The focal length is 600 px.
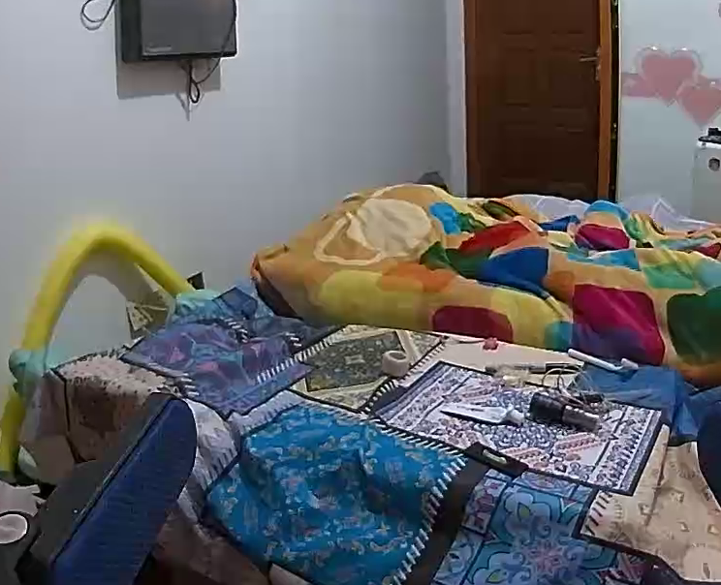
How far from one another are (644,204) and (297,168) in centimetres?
129.2

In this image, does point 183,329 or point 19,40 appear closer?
point 183,329

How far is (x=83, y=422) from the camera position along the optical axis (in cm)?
81.0

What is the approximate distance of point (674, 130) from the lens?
218.1 centimetres

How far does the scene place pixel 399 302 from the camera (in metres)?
1.023

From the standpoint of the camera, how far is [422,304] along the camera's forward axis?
1004 millimetres

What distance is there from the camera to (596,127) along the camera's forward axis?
2894 mm

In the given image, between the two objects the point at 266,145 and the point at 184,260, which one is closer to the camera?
the point at 184,260

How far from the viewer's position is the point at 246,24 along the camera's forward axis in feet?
6.070

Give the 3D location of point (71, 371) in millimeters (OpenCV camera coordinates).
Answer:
(-438, 125, 825)

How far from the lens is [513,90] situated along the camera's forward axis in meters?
3.093

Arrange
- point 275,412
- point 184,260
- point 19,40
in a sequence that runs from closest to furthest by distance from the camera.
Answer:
1. point 275,412
2. point 19,40
3. point 184,260

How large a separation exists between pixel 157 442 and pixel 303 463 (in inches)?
23.01

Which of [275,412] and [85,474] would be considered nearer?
[85,474]

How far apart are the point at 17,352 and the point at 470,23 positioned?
2871mm

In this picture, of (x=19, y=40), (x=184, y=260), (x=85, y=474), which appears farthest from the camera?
(x=184, y=260)

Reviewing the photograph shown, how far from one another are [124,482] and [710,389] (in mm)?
865

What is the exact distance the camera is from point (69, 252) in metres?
1.414

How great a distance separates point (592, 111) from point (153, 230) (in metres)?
2.312

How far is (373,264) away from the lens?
1.131 meters

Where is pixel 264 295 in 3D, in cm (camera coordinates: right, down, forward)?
(-19.7, 0.8, 121.0)

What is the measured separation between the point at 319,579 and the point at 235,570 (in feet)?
0.407

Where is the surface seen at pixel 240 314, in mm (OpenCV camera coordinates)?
(-208, 39, 1026)
